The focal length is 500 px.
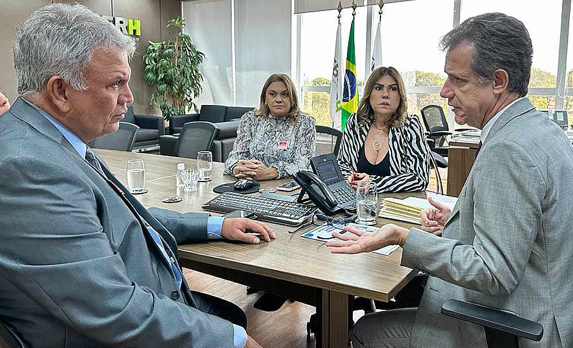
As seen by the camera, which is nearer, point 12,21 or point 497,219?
point 497,219

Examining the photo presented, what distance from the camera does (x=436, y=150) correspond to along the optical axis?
5.72 m

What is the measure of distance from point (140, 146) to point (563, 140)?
7.39 meters

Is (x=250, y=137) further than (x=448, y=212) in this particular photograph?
Yes

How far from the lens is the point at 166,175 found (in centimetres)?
284

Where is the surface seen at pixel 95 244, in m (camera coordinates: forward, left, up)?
(1.05, 0.40, -0.15)

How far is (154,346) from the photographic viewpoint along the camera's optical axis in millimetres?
1105

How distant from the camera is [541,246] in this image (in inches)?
48.3

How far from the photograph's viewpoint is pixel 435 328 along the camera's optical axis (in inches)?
55.0

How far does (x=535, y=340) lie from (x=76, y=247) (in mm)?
1029

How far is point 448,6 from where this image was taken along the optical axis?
720cm

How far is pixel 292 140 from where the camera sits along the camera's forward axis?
3.23 meters

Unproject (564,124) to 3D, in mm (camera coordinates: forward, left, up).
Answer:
(4797, -2695, 480)

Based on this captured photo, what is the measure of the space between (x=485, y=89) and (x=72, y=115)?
3.48 ft

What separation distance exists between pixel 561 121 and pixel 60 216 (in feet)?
16.4

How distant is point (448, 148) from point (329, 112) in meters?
3.98

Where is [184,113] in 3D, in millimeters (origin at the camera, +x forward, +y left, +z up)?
(9422, 1943, 1145)

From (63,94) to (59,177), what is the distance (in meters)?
0.24

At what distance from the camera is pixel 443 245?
1266mm

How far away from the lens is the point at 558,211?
47.4 inches

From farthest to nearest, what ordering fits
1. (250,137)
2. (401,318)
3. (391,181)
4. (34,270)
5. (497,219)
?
1. (250,137)
2. (391,181)
3. (401,318)
4. (497,219)
5. (34,270)

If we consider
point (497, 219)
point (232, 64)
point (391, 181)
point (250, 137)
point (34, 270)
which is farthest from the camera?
point (232, 64)

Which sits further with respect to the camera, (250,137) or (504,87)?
(250,137)
